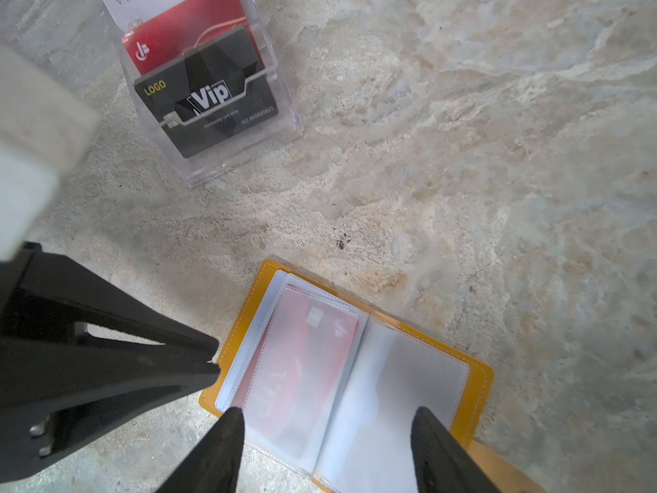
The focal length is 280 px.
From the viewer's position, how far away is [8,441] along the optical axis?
0.086 m

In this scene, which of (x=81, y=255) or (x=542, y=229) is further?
(x=81, y=255)

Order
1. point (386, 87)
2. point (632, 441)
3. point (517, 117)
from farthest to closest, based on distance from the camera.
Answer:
1. point (386, 87)
2. point (517, 117)
3. point (632, 441)

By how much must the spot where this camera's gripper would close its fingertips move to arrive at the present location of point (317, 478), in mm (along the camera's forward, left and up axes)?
(65, 3, -72)

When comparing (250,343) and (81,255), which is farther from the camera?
(81,255)

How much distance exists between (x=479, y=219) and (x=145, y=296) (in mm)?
253

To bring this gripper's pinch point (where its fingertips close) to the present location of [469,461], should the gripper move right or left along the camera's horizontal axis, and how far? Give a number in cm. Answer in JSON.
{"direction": "right", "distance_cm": 3.7}

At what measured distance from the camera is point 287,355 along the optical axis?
17.4 centimetres

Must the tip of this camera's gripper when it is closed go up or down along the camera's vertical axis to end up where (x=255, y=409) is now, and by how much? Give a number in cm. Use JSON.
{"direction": "down", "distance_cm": 4.0}

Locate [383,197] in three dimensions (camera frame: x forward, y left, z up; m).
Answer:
(0.202, -0.039, 0.032)

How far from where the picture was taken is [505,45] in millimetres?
216

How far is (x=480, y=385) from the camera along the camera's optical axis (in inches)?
6.17

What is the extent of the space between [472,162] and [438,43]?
97mm

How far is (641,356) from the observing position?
154 mm

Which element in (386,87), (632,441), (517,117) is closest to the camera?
(632,441)

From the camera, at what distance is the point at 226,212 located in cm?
22.1

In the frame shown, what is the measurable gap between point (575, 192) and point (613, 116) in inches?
2.16

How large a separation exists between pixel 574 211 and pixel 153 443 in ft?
1.038

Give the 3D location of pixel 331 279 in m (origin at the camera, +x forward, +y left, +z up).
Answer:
(0.194, -0.002, -0.022)

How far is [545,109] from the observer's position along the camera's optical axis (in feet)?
0.652

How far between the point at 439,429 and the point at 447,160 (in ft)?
0.562

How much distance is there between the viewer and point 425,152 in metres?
0.205

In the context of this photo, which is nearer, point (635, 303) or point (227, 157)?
point (635, 303)

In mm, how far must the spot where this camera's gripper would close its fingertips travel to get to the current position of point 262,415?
96

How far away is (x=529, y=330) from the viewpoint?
0.544ft

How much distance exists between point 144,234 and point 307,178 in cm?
14.4

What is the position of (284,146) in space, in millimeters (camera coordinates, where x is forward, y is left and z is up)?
(227, 36, 74)
